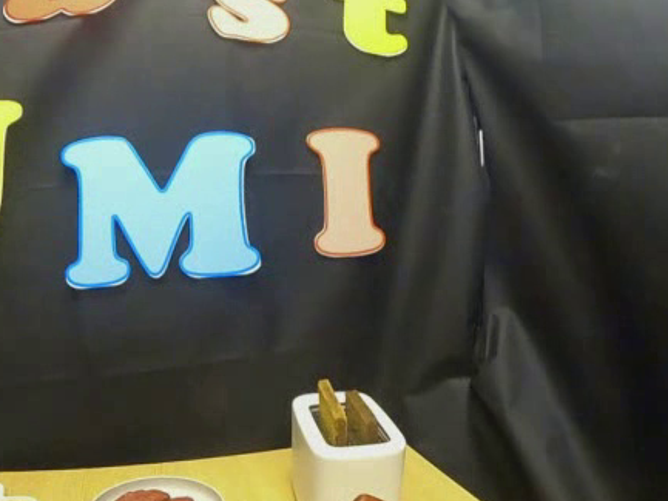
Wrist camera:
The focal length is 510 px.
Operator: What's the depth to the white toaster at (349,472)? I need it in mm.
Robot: 517 millimetres
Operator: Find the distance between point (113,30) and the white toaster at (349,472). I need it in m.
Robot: 0.964 metres
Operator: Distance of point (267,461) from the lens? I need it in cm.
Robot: 76.9 centimetres
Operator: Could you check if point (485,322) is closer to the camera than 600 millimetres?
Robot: no
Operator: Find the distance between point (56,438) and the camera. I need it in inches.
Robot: 28.6 inches
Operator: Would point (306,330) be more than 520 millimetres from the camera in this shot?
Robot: yes
